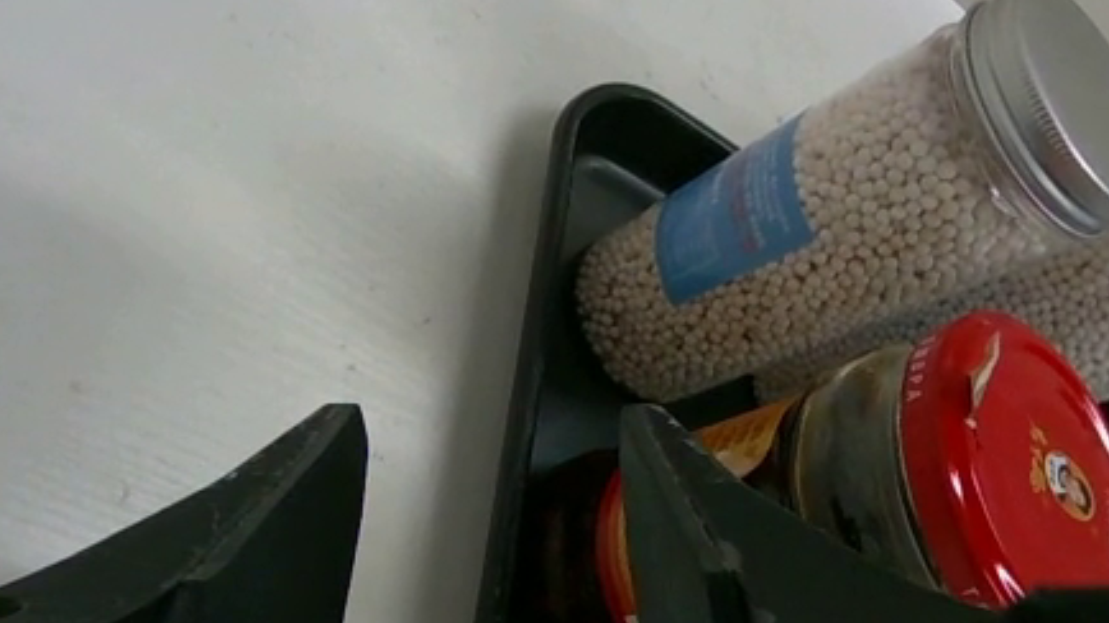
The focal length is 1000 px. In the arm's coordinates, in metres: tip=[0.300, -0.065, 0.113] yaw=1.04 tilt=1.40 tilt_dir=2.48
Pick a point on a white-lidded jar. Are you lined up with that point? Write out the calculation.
White-lidded jar: pixel (995, 149)
Going straight down, the gripper lands at: (226, 558)
Gap right in the picture ≈ 0.097 m
Gap up in the picture ≈ 0.071 m
Picture right, in the arm's axes = (cos(yaw), sin(yaw)) = (cos(1.04), sin(1.04)) = (0.506, 0.862)
Picture up, in the arm's axes = (-sin(yaw), cos(yaw)) = (-0.862, 0.506)
Move = gap right × picture right + gap up × picture up = 0.097 × (0.506, 0.862) + 0.071 × (-0.862, 0.506) = (-0.012, 0.120) m
New position = tip + move = (0.300, -0.065) + (-0.012, 0.120) = (0.288, 0.055) m
Distance to move = √((-0.012)² + 0.120²) = 0.121 m
Lined up (within 0.02 m)? 0.121 ≥ 0.02, so no
